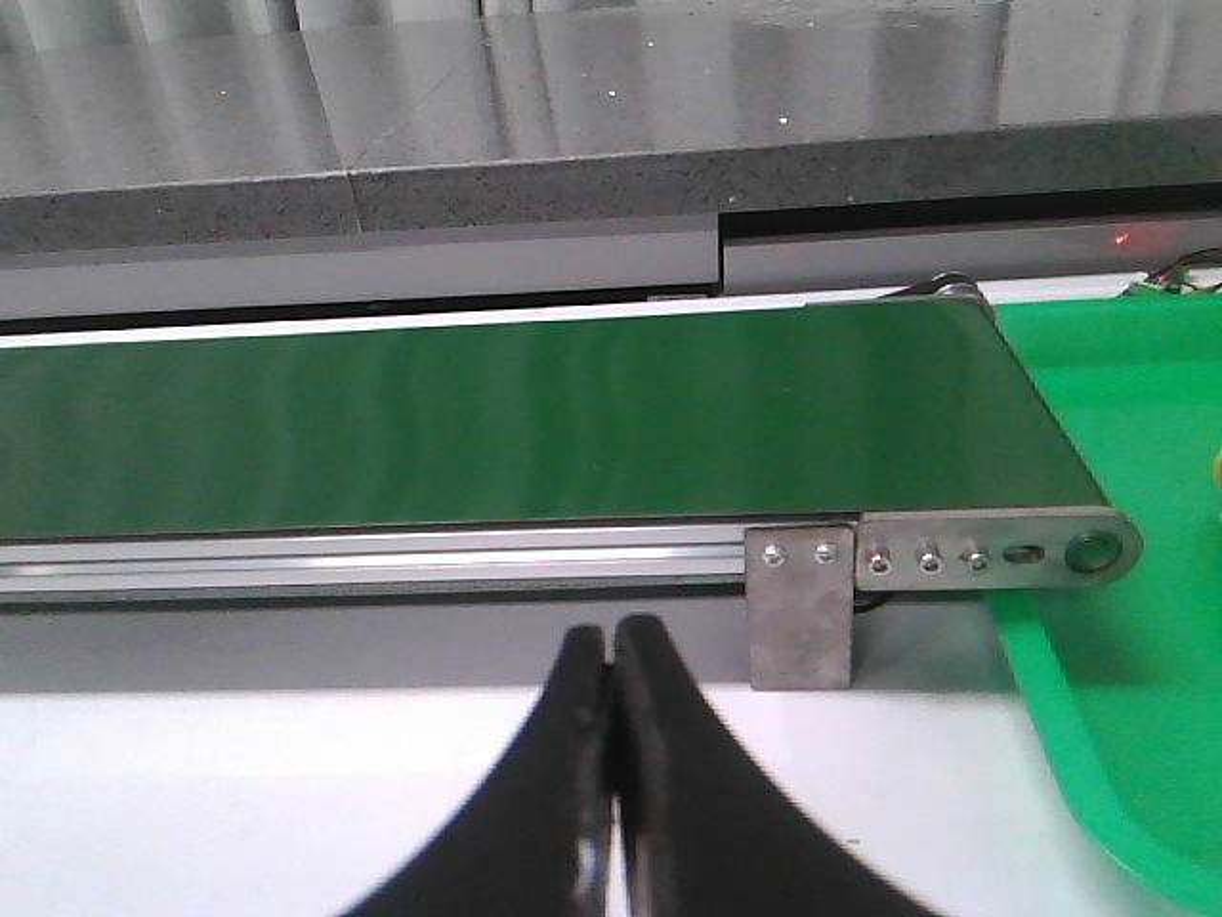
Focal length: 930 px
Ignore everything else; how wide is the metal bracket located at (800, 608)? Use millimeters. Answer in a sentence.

The metal bracket located at (800, 608) is approximately 34 mm in width.

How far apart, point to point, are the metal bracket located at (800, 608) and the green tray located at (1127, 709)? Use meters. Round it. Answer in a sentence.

The metal bracket located at (800, 608) and the green tray located at (1127, 709) sit about 0.11 m from each other.

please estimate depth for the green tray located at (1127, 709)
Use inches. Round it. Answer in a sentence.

From the viewpoint of this photo, the green tray located at (1127, 709) is 12 in away.

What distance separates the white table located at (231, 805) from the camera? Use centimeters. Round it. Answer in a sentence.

Along the camera's viewing axis, the white table located at (231, 805) is 31 cm out.

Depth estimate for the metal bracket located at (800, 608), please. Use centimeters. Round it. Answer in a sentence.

From the viewpoint of this photo, the metal bracket located at (800, 608) is 30 cm away.

